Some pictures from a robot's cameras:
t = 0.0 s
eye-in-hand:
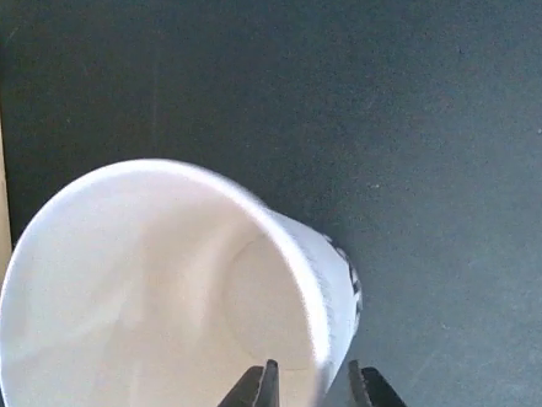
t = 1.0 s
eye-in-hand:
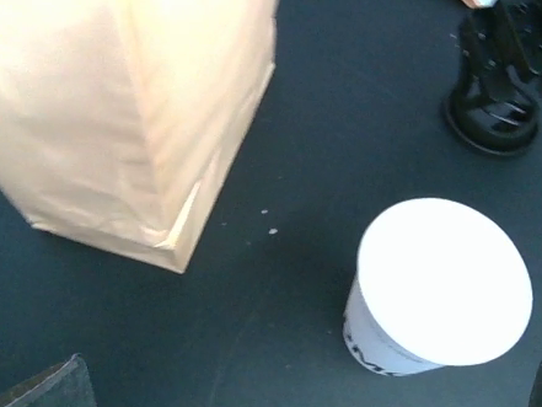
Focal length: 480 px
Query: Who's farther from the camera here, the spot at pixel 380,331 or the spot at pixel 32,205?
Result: the spot at pixel 32,205
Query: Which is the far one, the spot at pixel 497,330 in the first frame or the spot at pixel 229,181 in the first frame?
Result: the spot at pixel 229,181 in the first frame
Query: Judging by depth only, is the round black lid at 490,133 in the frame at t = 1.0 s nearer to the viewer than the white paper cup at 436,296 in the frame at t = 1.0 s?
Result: no
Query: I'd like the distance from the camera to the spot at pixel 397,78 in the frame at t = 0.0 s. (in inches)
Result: roughly 8.1 inches
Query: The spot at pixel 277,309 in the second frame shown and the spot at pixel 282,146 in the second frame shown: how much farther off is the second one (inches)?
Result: roughly 2.6 inches
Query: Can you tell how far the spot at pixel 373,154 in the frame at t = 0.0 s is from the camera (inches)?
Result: roughly 8.2 inches
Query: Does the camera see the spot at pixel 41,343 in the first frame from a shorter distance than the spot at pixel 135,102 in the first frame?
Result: yes
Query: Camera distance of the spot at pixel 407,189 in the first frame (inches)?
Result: roughly 8.0 inches
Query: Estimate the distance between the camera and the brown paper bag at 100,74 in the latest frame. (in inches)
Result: roughly 7.0 inches
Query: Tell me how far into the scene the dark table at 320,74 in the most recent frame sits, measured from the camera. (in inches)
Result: roughly 17.2 inches
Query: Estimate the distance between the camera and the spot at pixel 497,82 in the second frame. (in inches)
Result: roughly 12.8 inches
